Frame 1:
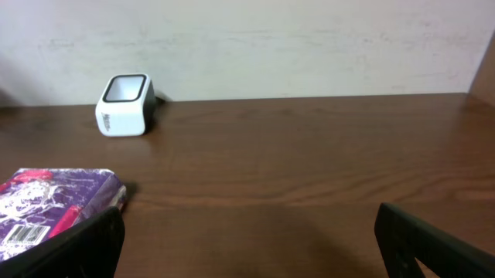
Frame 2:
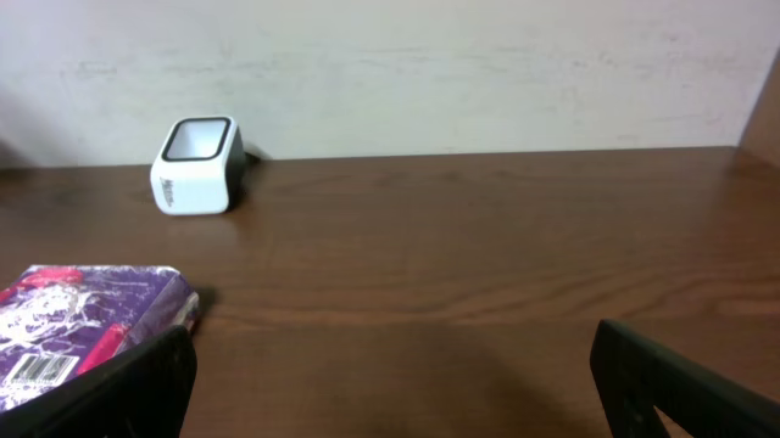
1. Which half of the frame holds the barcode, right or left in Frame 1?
left
